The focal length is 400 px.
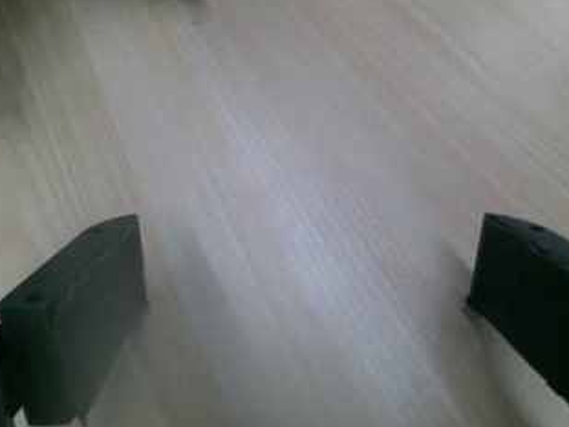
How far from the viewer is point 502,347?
0.317 feet

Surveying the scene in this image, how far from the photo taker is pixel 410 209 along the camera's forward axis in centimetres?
11.4

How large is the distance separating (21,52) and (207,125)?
0.08 metres

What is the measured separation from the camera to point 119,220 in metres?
0.09

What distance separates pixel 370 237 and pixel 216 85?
7.4 centimetres

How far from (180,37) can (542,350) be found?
14.6cm

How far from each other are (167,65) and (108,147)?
0.128 feet

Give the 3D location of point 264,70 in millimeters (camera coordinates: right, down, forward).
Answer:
(-7, -50, 140)

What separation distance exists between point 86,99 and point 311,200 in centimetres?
8.5

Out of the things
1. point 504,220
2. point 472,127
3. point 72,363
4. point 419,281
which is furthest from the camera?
point 472,127

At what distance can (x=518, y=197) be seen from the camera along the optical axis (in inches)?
4.60

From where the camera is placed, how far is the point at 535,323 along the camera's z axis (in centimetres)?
7.4

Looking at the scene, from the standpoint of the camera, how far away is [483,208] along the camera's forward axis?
0.12 m

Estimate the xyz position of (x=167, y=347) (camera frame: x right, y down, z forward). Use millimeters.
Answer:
(-29, 32, 95)

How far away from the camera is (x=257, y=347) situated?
0.10m

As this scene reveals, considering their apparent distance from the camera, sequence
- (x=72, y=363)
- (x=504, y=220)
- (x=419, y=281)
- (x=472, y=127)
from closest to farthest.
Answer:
(x=72, y=363) < (x=504, y=220) < (x=419, y=281) < (x=472, y=127)

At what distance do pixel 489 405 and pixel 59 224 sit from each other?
0.391 feet

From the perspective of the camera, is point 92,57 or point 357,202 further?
point 92,57

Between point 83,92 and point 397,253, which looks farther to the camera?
point 83,92

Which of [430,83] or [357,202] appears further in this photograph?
[430,83]

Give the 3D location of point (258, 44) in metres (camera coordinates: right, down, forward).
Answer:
(-0.010, -0.062, 0.146)

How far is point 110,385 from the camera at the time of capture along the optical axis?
0.299 ft

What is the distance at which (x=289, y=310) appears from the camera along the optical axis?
0.328 feet
